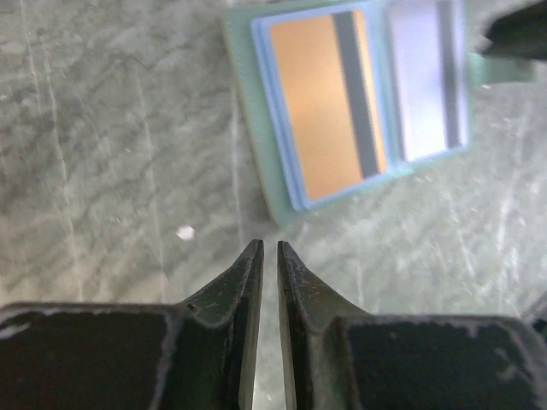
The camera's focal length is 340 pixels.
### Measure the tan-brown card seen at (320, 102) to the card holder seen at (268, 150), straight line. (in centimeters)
around 3.6 cm

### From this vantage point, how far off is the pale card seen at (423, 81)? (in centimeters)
around 19.3 cm

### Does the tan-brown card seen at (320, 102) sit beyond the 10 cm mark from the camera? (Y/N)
Y

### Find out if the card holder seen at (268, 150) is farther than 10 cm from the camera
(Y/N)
Y

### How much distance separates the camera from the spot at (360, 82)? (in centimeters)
around 17.7 cm

